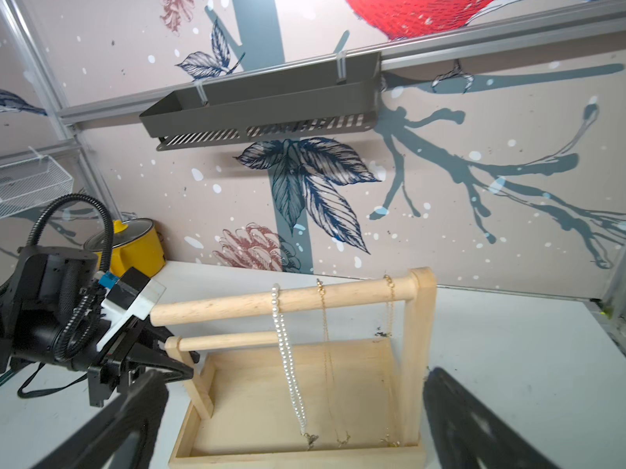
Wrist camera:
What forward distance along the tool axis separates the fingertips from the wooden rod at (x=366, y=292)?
10.2 centimetres.
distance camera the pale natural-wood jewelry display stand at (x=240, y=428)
37.2 centimetres.
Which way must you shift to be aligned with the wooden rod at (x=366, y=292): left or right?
Right.
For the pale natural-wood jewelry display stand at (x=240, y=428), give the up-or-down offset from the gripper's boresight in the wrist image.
31.2 centimetres down.
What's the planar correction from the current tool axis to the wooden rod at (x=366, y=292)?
5.4 centimetres to the right, then 4.3 centimetres down.
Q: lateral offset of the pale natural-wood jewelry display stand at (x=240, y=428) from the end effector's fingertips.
7.8 centimetres to the left.
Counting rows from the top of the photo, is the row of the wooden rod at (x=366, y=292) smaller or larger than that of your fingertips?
Smaller.
